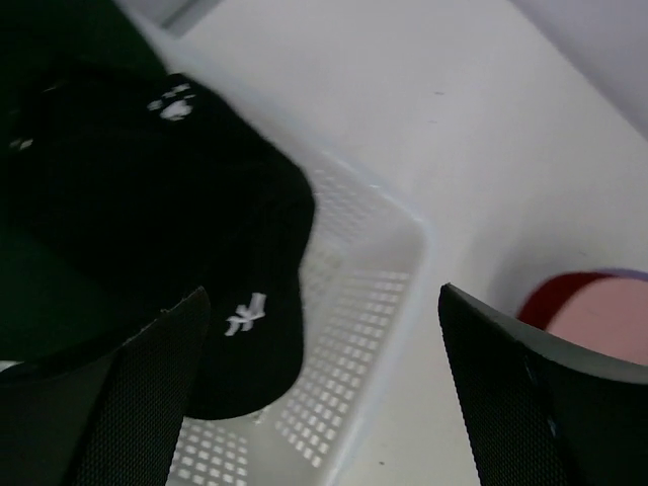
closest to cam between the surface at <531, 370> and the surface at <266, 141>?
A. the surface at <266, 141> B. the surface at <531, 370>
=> B
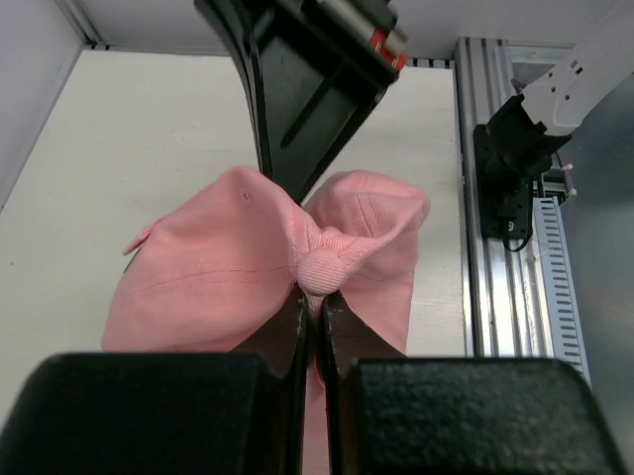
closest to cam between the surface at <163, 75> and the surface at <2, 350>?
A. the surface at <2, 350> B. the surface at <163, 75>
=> A
